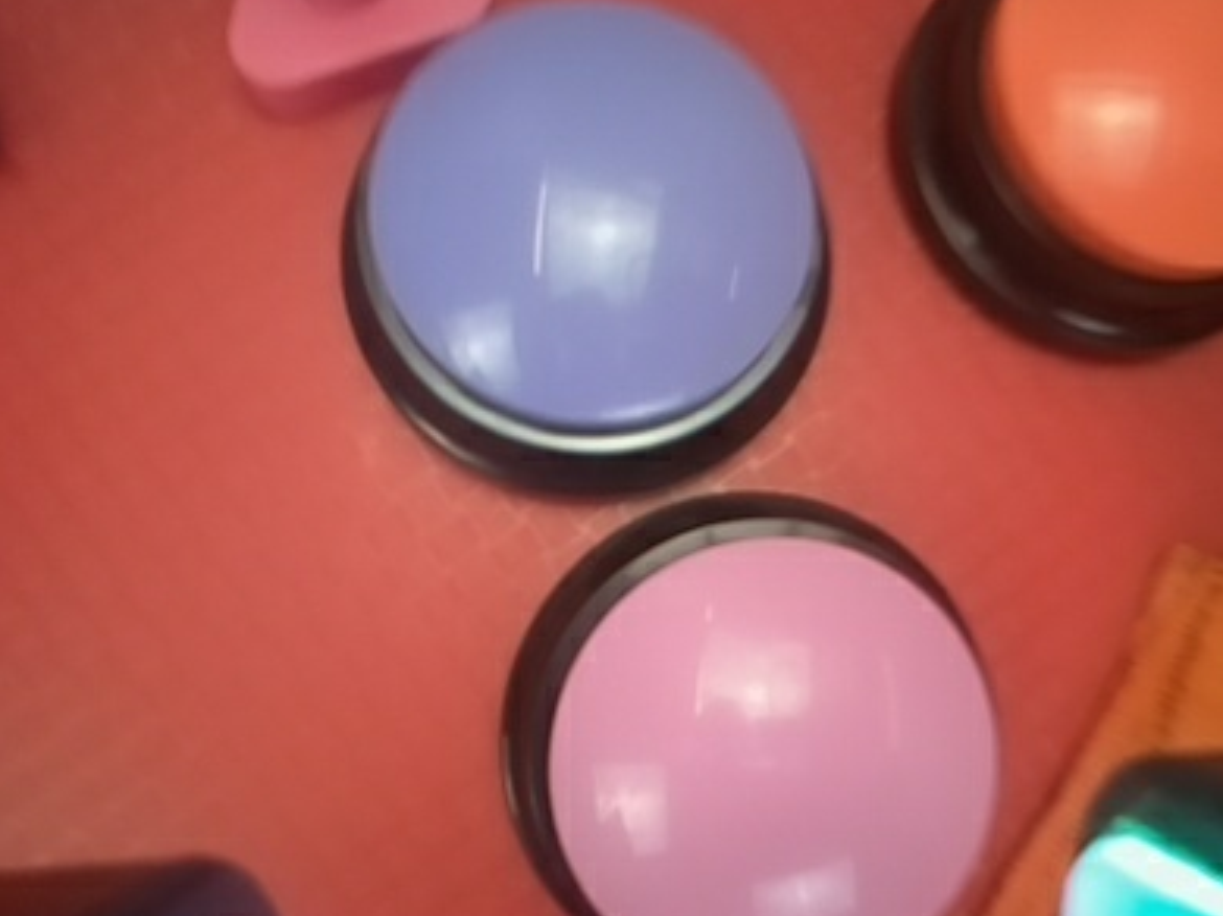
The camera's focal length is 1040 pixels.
Width-wise, the lavender-blue button @ (581, 239) comes in at 7.8 centimetres.
By my estimate, the lavender-blue button @ (581, 239) is 16.1 centimetres from the camera.
